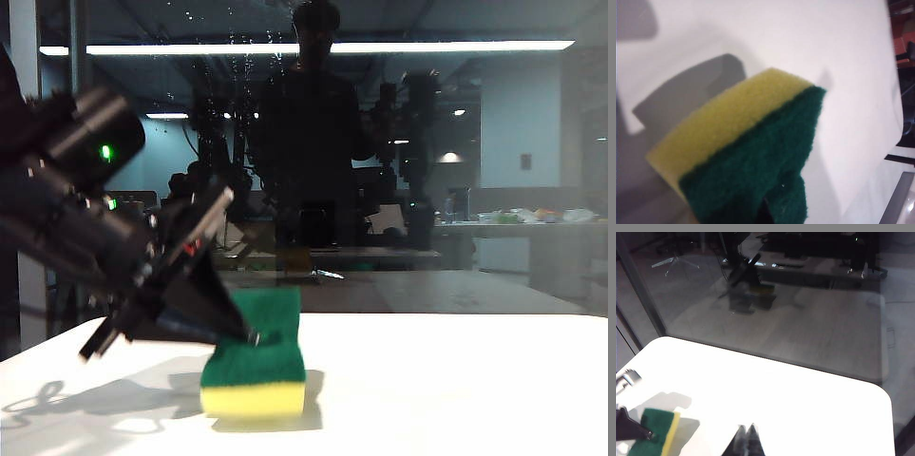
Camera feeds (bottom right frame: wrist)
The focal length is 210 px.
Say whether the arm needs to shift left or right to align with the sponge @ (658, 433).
From what I can see, left.
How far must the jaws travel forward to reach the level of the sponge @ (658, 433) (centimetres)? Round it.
Roughly 20 centimetres ahead of the tips.
